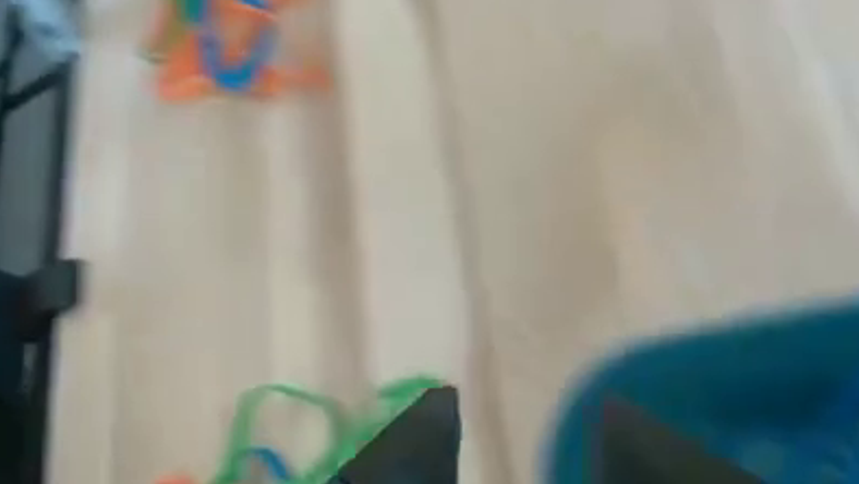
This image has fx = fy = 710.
I need the approach-axis distance from the fingertips to the blue plastic tub at [757, 369]. In centimeters, please. Roughly is fine.
Answer:
5 centimeters
Where does the blue plastic tub at [757, 369] sit, left or right, with respect to the gripper?
Answer:
right
